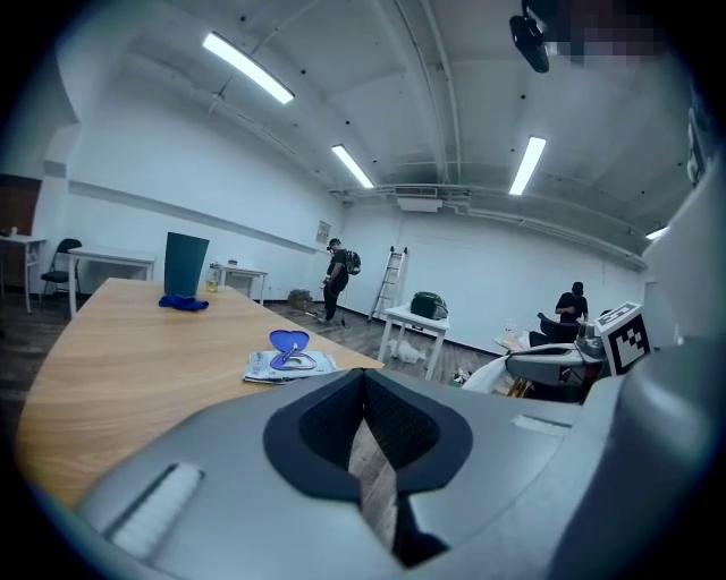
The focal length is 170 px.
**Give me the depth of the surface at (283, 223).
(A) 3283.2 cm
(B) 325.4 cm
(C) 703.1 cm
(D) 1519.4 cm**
B

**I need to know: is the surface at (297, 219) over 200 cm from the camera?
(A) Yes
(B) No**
A

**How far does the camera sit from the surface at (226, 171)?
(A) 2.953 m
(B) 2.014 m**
B

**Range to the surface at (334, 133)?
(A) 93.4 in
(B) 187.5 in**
A

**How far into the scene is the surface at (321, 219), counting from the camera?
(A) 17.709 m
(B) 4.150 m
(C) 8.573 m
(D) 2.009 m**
B

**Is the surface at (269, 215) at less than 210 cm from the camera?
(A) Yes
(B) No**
B

